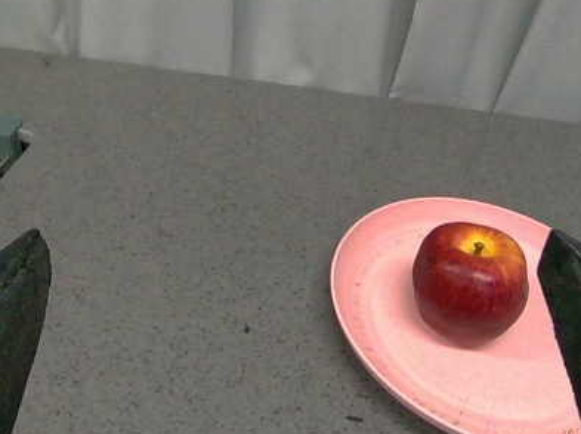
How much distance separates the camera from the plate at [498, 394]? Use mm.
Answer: approximately 393 millimetres
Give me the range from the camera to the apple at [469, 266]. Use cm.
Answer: approximately 39 centimetres
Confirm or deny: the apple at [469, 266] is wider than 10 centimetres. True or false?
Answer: false
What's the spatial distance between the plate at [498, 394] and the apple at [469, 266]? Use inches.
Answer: approximately 4 inches
